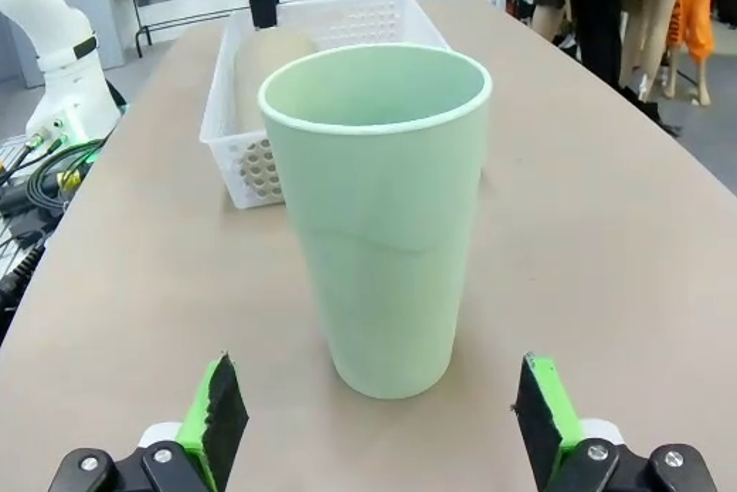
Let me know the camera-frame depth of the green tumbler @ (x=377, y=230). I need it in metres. 0.183 metres, roughly.
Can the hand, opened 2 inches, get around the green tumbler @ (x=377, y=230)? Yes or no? No.
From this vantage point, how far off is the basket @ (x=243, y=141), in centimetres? Roughly 35.0 centimetres.
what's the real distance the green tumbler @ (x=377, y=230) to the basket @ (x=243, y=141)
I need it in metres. Best guess: 0.201 metres.
